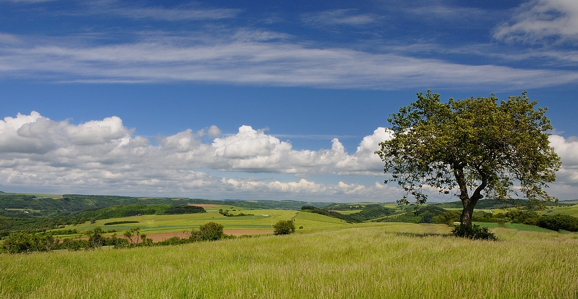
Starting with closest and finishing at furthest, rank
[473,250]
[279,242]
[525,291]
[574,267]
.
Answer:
[525,291], [574,267], [473,250], [279,242]

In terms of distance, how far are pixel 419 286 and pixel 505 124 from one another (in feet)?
53.6

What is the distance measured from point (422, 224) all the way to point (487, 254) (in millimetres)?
51864

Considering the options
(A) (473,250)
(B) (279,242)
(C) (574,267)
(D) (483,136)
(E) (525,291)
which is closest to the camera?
(E) (525,291)

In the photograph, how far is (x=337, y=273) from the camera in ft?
21.0

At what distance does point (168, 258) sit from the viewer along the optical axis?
416 inches

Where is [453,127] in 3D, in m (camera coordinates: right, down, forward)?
(9.10, -1.23, 18.44)

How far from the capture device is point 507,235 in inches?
899

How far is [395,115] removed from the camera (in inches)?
845

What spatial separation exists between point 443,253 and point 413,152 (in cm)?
993

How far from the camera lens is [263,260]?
9.26 meters

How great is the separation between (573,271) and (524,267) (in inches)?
31.3

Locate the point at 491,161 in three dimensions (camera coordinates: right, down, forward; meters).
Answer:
(11.02, 0.65, 18.21)

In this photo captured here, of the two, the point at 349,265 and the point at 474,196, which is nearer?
the point at 349,265

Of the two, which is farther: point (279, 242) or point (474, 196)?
point (474, 196)

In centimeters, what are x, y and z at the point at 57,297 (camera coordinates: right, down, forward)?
(-348, 222, 471)

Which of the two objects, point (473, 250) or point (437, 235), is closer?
point (473, 250)

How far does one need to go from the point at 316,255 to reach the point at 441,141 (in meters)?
10.9

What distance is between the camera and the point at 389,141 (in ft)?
64.2

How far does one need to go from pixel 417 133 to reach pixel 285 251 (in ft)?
38.2

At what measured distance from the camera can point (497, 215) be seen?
64.6 ft

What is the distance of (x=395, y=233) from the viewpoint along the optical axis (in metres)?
19.7

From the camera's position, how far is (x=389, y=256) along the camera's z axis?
9.05 m
